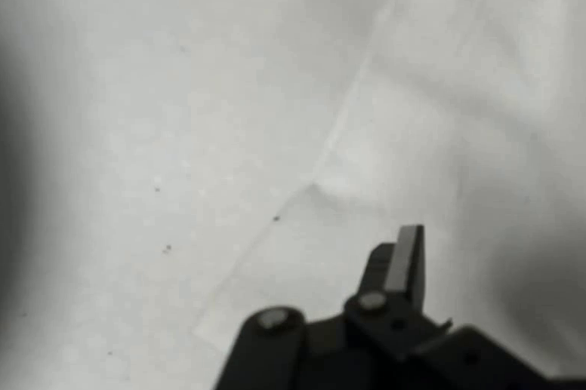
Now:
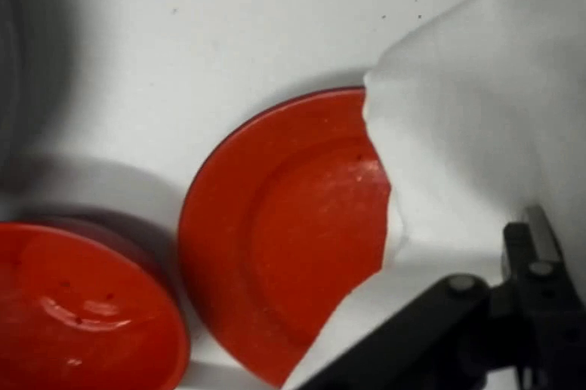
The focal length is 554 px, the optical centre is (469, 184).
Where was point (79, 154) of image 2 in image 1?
out of view
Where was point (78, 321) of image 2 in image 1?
out of view
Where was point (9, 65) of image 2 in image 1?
out of view
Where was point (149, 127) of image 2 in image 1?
out of view
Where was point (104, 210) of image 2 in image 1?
out of view
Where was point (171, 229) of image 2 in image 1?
out of view
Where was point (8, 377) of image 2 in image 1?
out of view
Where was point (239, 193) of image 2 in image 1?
out of view
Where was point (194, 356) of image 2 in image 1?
out of view
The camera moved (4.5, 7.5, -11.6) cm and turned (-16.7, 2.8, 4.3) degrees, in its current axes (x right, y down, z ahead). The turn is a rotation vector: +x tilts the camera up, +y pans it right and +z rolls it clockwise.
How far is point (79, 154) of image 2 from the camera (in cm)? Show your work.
Same point in image 1: out of view, so can't triangulate
Depth by eye ≈ 35.2 cm
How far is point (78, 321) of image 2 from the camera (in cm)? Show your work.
Same point in image 1: out of view, so can't triangulate
Depth by eye ≈ 38.4 cm
